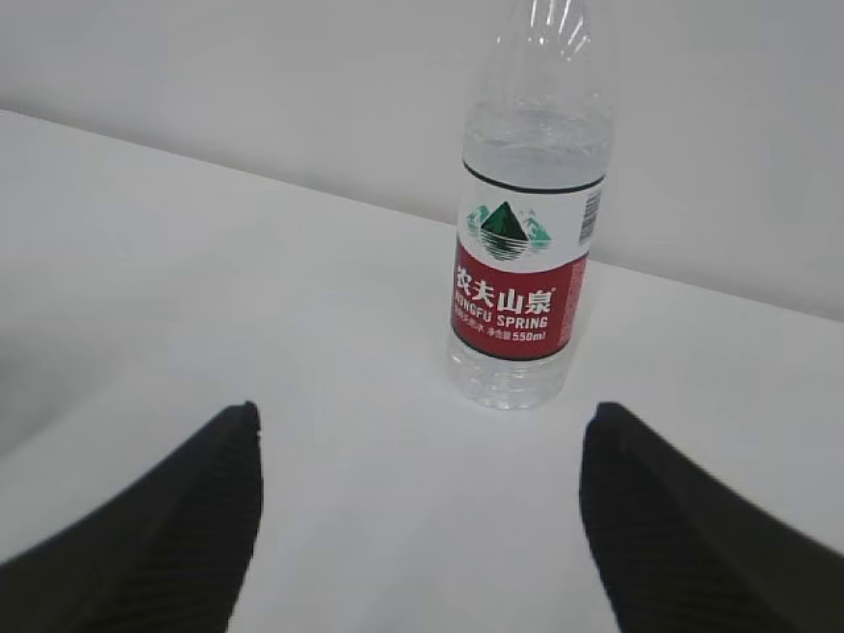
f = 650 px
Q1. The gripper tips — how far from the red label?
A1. approximately 7.2 in

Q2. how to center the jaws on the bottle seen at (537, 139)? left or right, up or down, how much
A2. right: 2.0 in / up: 0.8 in

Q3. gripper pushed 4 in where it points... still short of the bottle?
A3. yes

